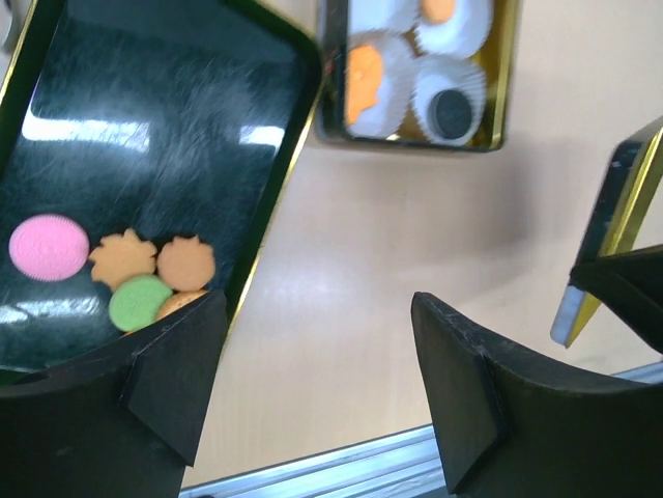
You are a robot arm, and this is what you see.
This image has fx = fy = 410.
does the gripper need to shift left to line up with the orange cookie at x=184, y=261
Yes

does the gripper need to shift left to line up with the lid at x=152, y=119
Yes

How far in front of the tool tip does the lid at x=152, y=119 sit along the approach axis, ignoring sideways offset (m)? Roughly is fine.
~0.17 m

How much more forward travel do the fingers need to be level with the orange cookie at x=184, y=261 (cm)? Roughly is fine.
~10 cm

